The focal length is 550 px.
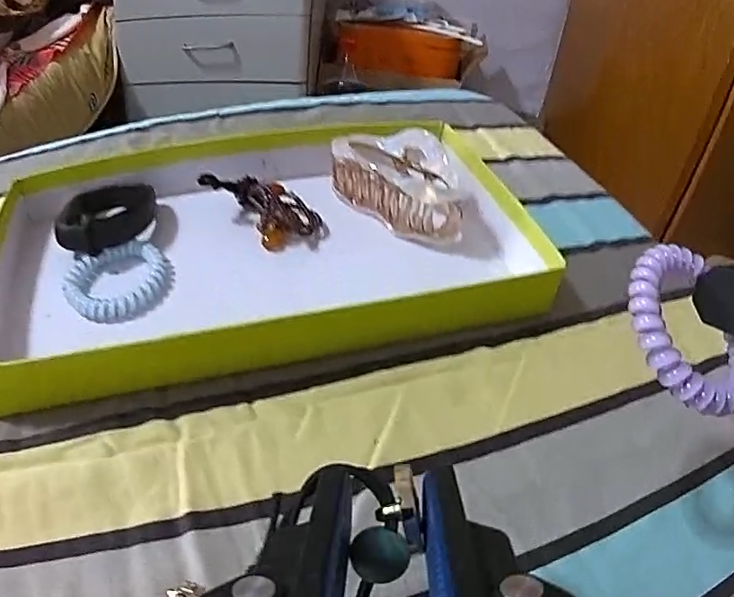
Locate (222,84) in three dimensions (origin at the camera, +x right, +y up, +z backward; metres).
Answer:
(-0.286, 0.425, -1.014)

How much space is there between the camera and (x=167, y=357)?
20.9 cm

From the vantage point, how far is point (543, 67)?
4.631ft

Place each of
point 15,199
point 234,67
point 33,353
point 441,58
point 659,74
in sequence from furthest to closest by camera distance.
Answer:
point 441,58
point 234,67
point 659,74
point 15,199
point 33,353

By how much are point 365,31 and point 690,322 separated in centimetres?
108.8

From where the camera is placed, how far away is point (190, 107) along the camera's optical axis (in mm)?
1046

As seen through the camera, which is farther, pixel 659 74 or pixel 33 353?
pixel 659 74

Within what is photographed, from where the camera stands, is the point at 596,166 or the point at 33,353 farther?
the point at 596,166

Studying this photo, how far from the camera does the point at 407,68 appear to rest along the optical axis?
47.66 inches

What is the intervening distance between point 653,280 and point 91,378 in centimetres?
20.5

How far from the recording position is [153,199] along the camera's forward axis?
0.292 metres

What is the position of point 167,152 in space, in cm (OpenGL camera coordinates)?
(-11.9, 8.8, -30.7)

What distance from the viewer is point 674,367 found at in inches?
4.96

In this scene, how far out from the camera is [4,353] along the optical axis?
8.65 inches

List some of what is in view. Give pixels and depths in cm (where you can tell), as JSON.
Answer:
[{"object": "black-corded charm bracelet", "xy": [376, 554]}, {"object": "striped bedspread", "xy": [33, 441], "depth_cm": 19.7}]

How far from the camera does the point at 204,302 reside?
25.9 centimetres

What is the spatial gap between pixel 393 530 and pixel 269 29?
1.010m

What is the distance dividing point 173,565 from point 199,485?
0.033 metres
